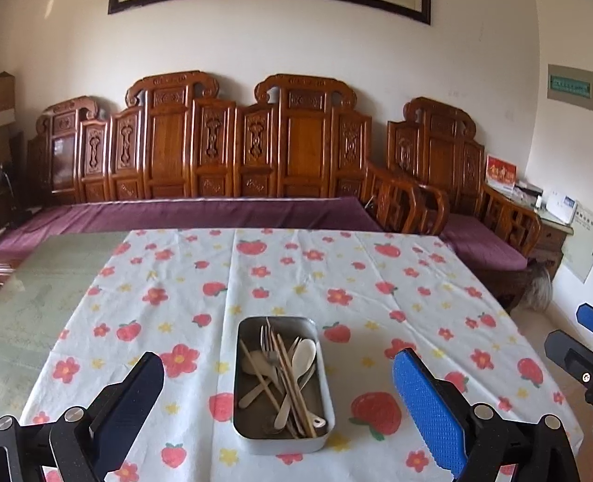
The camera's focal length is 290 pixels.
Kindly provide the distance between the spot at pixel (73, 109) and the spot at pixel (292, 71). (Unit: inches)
50.0 inches
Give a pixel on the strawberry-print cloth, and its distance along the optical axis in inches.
(373, 290), 24.5 inches
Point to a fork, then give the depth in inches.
(268, 342), 16.2 inches
